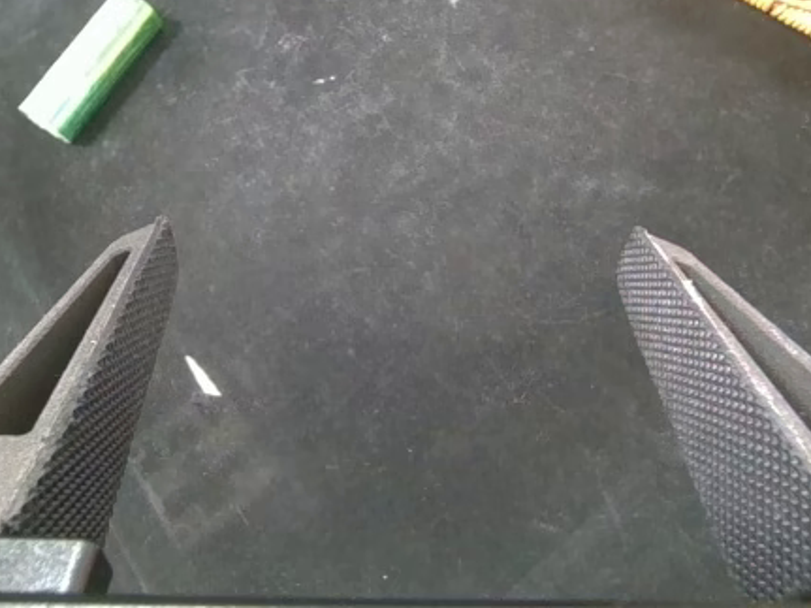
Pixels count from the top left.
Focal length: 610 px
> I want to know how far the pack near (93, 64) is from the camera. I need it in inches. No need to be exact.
roughly 12 in
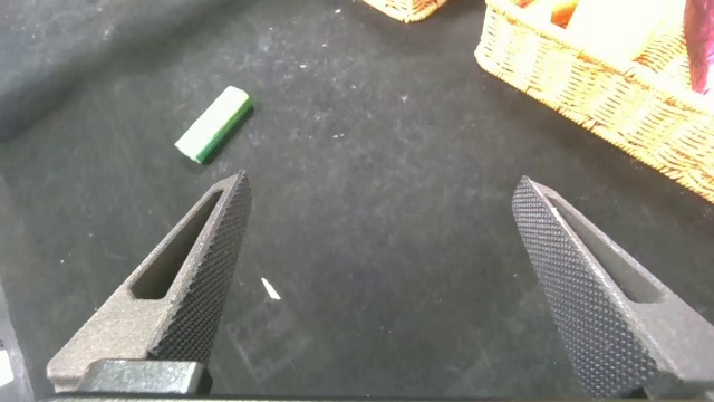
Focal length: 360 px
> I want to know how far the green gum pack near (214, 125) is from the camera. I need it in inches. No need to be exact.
roughly 14 in
